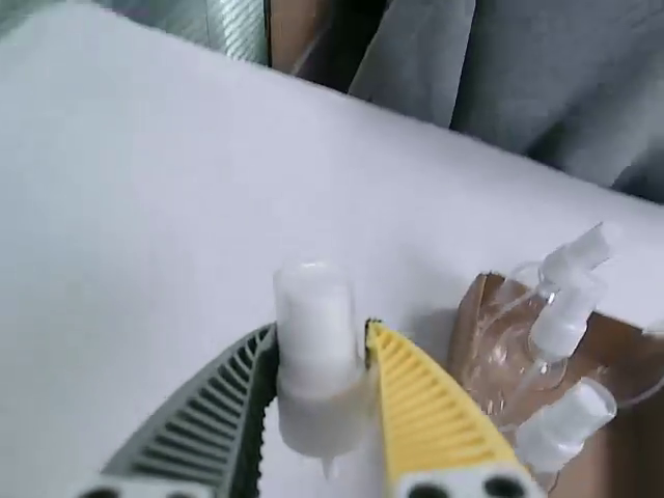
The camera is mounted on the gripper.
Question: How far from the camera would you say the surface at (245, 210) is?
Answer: approx. 14.2 inches

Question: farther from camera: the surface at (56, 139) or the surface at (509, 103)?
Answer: the surface at (509, 103)

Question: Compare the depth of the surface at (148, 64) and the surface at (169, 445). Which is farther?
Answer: the surface at (148, 64)

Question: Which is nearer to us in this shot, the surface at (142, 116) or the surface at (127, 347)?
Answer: the surface at (127, 347)

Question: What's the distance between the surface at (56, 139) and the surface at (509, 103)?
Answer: approx. 15.1 inches

